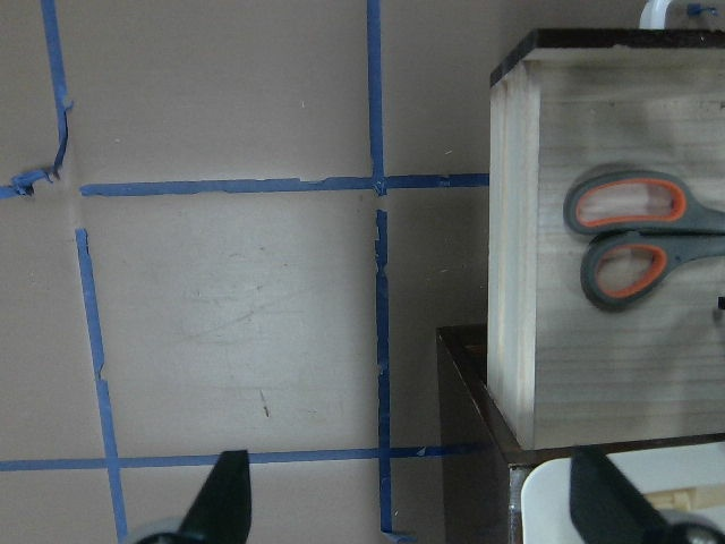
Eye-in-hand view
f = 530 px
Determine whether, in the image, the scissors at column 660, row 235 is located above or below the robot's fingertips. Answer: above
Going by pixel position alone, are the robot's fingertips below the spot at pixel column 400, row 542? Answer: no
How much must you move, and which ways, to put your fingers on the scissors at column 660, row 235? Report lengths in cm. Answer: 16 right; 6 up; 16 forward
